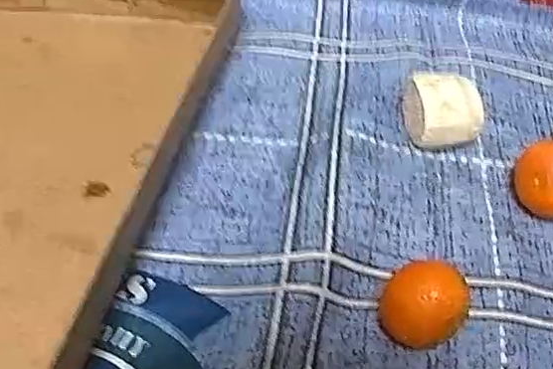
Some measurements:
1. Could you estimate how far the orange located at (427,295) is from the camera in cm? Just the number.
19.4
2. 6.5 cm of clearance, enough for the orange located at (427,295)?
yes
